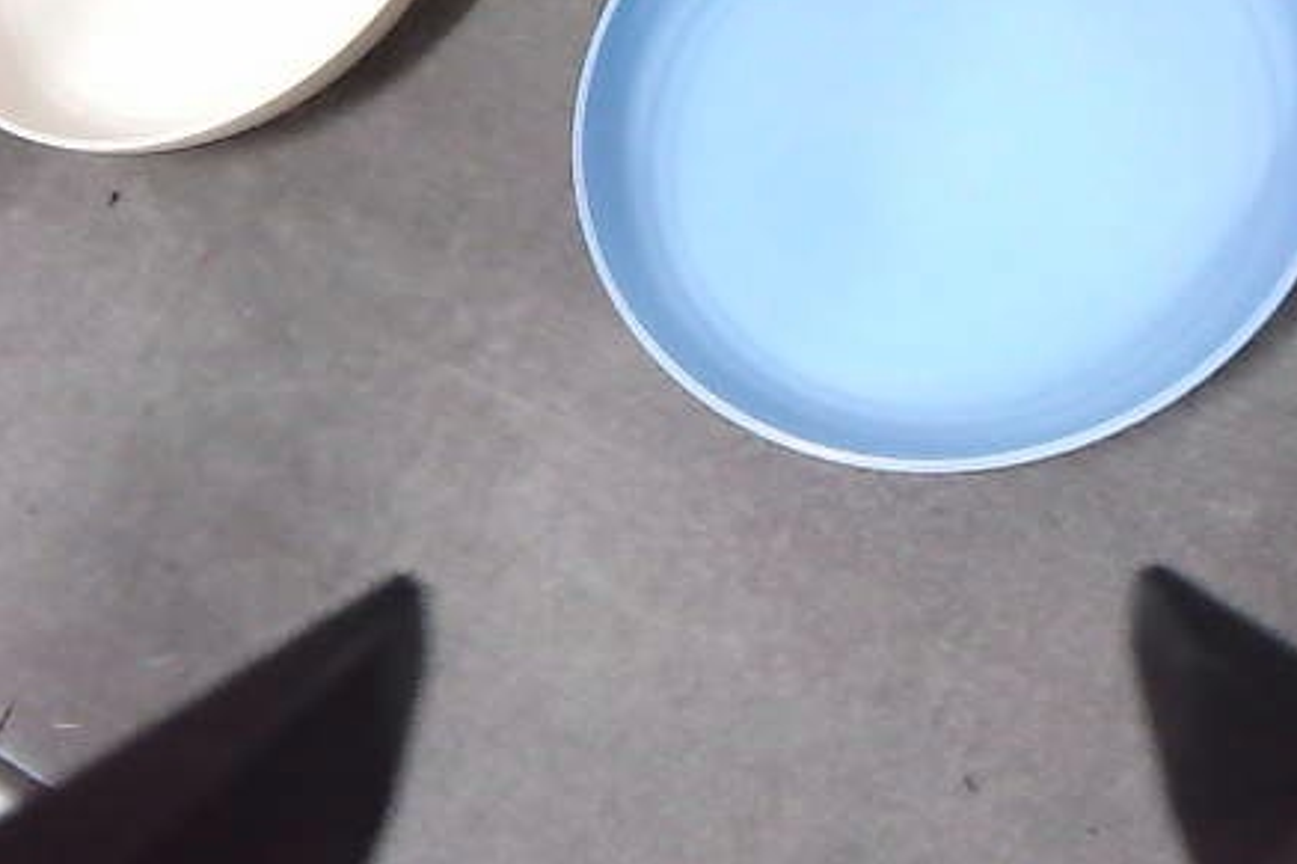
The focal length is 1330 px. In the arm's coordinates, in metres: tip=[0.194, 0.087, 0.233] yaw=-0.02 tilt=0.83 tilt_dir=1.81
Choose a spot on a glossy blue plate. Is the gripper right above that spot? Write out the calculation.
Glossy blue plate: pixel (966, 120)
Spot straight below the gripper: (1019, 786)
Gap right in the image ≈ -0.002 m
Gap up in the image ≈ 0.172 m
Image right, in the arm's axes = (cos(yaw), sin(yaw)) = (cos(-0.02), sin(-0.02)) = (1.000, -0.020)
Image up, in the arm's axes = (-sin(yaw), cos(yaw)) = (0.020, 1.000)
Move = gap right × image right + gap up × image up = -0.002 × (1.000, -0.020) + 0.172 × (0.020, 1.000) = (0.001, 0.172) m
Goal = tip + move = (0.194, 0.087) + (0.001, 0.172) = (0.195, 0.259) m
Length of the move = √(0.001² + 0.172²) = 0.172 m
Lined up (within 0.02 m)? 0.172 ≥ 0.02, so no
